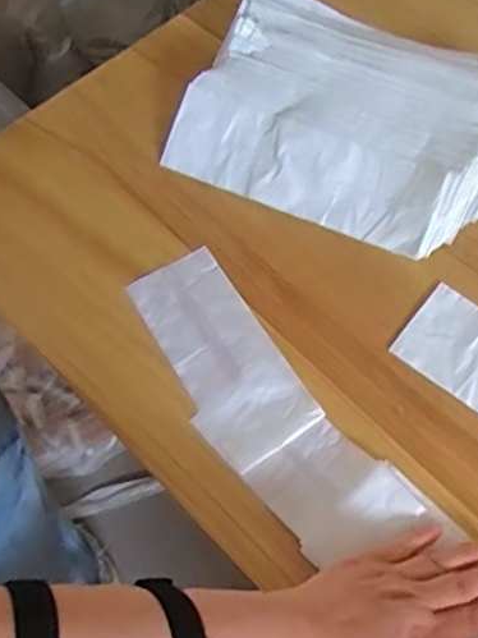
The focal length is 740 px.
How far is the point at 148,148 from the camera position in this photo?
698 millimetres

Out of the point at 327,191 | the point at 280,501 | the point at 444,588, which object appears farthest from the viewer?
the point at 327,191

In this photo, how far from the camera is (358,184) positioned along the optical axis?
649 millimetres

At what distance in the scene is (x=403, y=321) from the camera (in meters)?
0.606

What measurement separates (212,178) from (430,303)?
22.6cm

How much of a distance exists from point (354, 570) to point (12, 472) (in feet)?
1.134

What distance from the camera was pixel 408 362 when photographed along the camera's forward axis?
59.1 cm

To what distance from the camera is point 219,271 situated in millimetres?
631

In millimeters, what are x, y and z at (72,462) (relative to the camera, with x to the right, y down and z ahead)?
(-231, 198, 1033)

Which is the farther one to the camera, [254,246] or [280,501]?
[254,246]

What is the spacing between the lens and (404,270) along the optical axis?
0.626 m

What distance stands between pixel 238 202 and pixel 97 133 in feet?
0.517

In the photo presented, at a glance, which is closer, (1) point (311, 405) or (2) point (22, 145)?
(1) point (311, 405)

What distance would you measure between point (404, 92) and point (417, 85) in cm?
1.6

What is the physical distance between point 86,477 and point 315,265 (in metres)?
0.571

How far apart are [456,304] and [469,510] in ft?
0.558

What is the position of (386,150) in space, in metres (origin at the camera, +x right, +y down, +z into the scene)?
(0.131, -0.150, 0.647)

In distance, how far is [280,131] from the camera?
66.7 centimetres

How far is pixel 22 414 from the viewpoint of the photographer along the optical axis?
959 mm

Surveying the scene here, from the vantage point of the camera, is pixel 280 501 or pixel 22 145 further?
pixel 22 145

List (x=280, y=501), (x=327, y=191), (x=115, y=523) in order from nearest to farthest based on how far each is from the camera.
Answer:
1. (x=280, y=501)
2. (x=327, y=191)
3. (x=115, y=523)

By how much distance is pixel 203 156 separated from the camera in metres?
0.676

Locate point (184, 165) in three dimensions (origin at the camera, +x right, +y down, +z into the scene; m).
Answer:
(-0.050, -0.143, 0.677)
